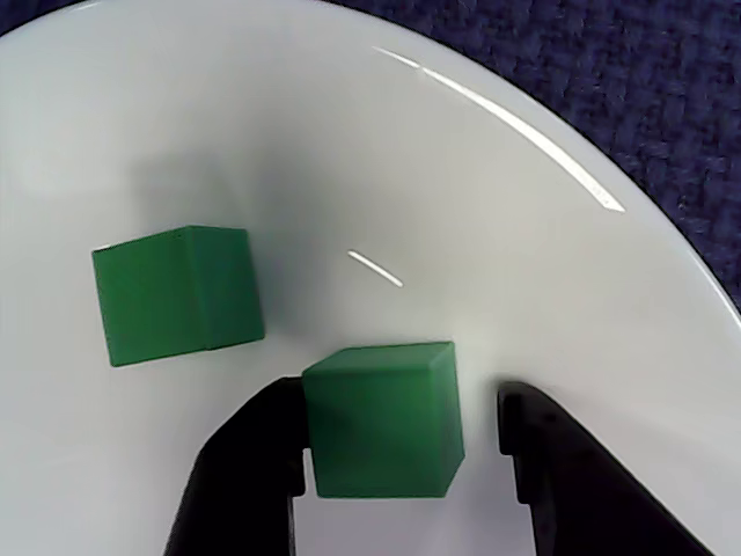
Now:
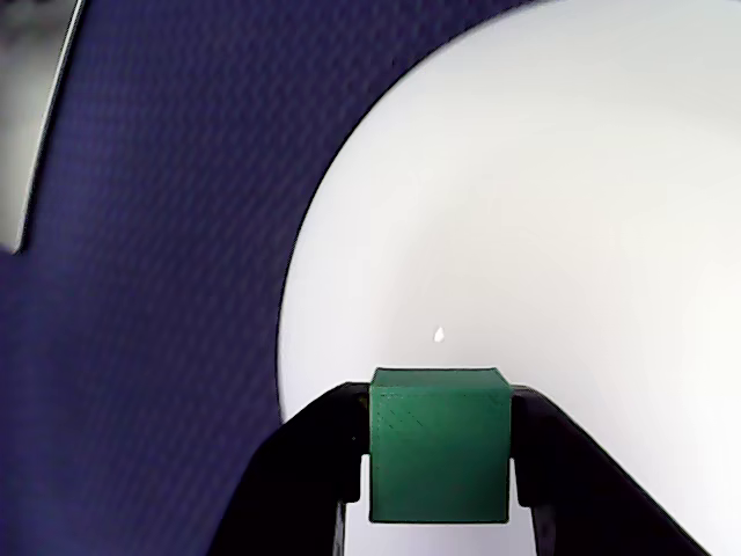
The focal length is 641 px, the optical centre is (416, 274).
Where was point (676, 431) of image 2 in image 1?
out of view
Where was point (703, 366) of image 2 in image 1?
out of view
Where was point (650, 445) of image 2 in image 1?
out of view
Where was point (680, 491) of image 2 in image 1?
out of view
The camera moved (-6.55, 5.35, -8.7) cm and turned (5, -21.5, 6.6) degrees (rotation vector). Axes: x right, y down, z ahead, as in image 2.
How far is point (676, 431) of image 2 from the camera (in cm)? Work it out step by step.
Same point in image 1: out of view, so can't triangulate
Estimated depth ≈ 19.5 cm
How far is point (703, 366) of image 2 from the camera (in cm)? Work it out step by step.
Same point in image 1: out of view, so can't triangulate
Estimated depth ≈ 19.2 cm
